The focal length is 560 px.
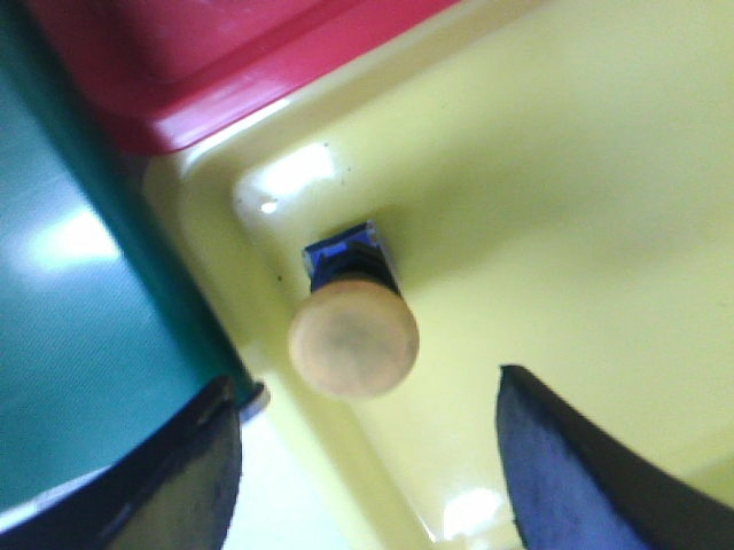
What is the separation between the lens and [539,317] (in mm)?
241

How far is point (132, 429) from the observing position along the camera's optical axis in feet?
0.569

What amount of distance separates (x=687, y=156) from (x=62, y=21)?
231 millimetres

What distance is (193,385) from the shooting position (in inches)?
6.70

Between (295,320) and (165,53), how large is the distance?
11.7 cm

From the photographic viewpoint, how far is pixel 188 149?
0.625ft

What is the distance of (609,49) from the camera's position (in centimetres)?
21.3

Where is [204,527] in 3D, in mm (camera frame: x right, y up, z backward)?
(-25, -43, -91)

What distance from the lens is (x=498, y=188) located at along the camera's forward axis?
0.226 meters

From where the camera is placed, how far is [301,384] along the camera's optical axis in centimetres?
22.9

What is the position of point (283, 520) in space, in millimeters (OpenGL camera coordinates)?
(-38, -122, -269)

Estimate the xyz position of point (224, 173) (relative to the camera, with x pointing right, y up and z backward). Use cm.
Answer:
(-5.1, 3.3, -20.9)

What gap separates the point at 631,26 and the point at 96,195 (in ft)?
0.635

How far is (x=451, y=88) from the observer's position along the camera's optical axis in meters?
0.215

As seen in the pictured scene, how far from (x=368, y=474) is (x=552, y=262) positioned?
0.124 meters

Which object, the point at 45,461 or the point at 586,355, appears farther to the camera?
the point at 586,355

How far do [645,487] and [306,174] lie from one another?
173mm

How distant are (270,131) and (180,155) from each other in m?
0.031

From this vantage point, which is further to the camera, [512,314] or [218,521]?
[512,314]

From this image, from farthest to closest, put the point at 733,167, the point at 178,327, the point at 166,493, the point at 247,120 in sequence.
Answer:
the point at 733,167 → the point at 247,120 → the point at 178,327 → the point at 166,493

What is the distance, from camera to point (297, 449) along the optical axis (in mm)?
232

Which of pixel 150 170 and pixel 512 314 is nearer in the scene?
pixel 150 170

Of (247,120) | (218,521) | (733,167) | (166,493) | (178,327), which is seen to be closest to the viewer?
(166,493)
